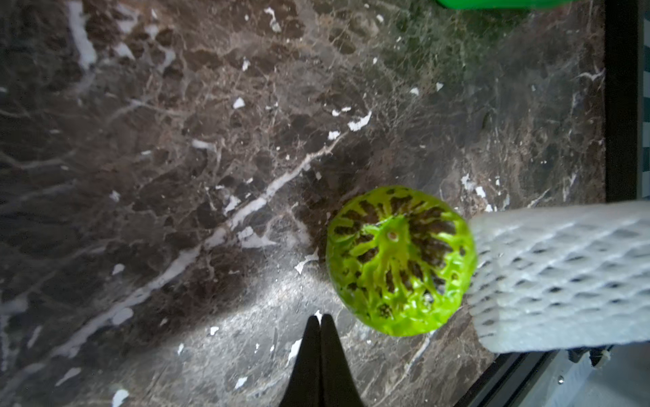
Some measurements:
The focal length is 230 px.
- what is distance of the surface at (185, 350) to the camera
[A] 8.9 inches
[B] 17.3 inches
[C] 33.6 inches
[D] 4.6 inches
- [D]
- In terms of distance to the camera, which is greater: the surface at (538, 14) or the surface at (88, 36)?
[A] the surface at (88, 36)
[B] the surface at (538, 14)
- [B]
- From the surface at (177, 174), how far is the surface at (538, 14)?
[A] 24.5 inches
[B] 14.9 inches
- [B]
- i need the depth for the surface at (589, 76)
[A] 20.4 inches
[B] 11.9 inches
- [B]
